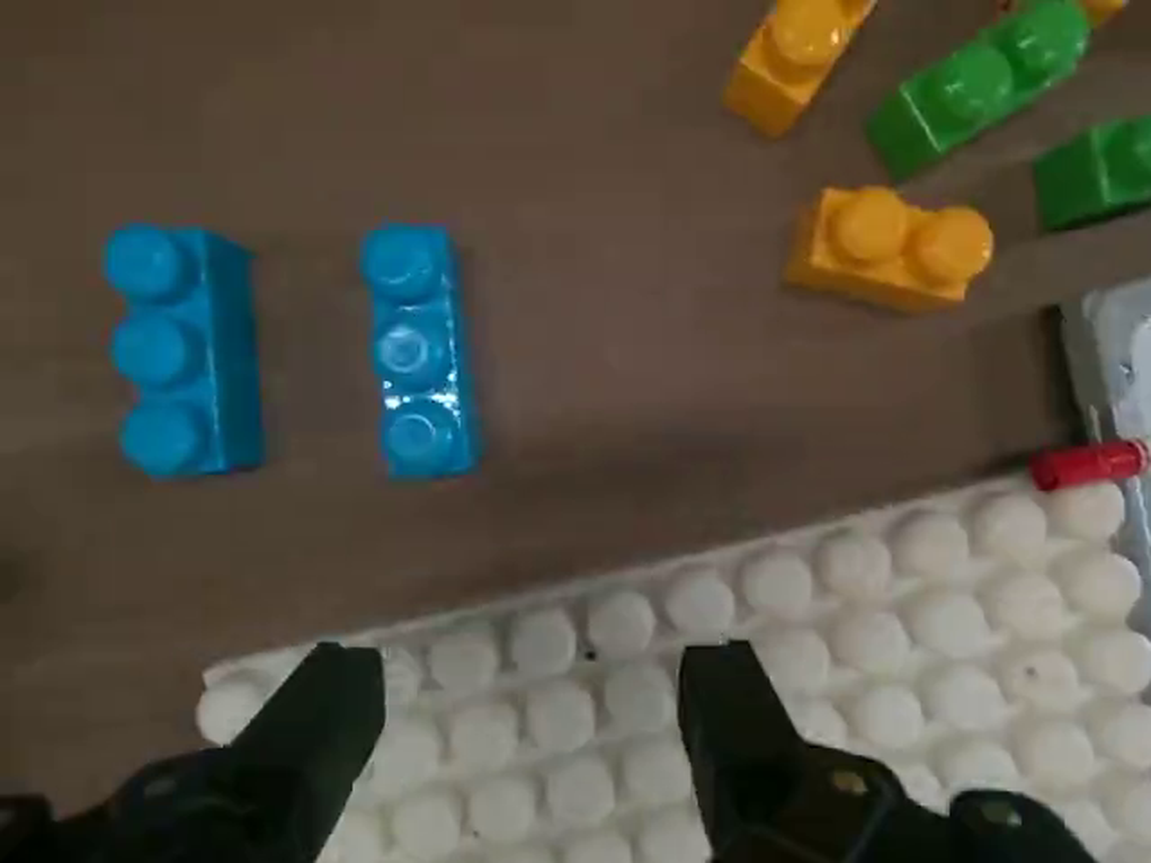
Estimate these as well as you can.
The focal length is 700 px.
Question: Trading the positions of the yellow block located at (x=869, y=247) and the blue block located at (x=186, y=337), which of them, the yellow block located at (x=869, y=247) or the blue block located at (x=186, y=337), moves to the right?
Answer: the blue block

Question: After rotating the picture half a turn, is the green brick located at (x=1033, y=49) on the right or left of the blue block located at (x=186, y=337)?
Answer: left

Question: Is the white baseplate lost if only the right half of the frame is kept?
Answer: no

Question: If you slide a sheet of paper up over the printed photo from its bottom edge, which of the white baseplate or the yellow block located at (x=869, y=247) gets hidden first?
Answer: the white baseplate

